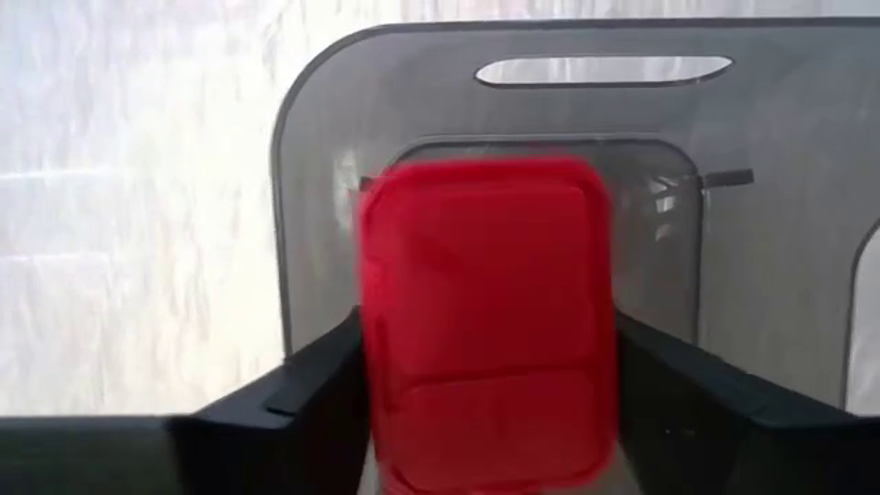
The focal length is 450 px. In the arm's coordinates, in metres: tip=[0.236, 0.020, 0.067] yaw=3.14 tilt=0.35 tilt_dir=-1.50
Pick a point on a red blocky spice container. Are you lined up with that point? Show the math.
Red blocky spice container: at (481, 277)
Where the gripper would land: (485, 329)
Offset right in the picture ≈ -0.002 m
Offset up in the picture ≈ 0.015 m
Picture right, in the arm's axes = (cos(yaw), sin(yaw)) = (cos(3.14), sin(3.14)) = (-1.000, 0.002)
Picture up, in the arm's axes = (-sin(yaw), cos(yaw)) = (-0.002, -1.000)
Move = offset right * picture right + offset up * picture up = -0.002 * (-1.000, 0.002) + 0.015 * (-0.002, -1.000) = (0.002, -0.015) m
Goal = tip + move = (0.236, 0.020) + (0.002, -0.015) = (0.238, 0.005) m
Distance to move = sqrt(0.002^2 + (-0.015)^2) = 0.015 m
Lined up (within 0.02 m)? 0.015 < 0.02, so yes
